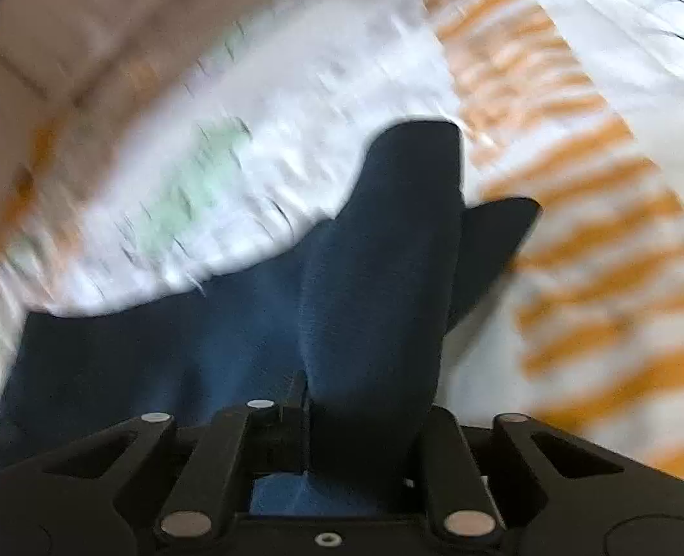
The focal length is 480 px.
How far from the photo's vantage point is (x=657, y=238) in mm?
178

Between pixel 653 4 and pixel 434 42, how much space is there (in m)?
0.21

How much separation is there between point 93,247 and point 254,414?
79.2 centimetres

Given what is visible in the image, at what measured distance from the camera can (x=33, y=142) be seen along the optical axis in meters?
1.34

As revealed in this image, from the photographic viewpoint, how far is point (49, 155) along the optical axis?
130.5 cm

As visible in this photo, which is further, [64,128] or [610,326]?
[64,128]

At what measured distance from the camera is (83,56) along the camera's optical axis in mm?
1302

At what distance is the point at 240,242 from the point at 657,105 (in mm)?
355

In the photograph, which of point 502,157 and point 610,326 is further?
point 502,157

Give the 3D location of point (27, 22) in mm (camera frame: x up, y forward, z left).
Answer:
(852, 1177, 1044)

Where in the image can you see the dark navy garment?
(195, 339)

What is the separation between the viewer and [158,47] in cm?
124.8

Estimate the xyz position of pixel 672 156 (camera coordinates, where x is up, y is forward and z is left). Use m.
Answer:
(0.059, 0.189, -0.162)

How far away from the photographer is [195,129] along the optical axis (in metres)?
0.74

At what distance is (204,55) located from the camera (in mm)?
988

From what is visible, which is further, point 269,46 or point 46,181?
point 46,181

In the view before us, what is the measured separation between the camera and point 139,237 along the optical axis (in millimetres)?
636

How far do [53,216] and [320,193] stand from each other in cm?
92.0
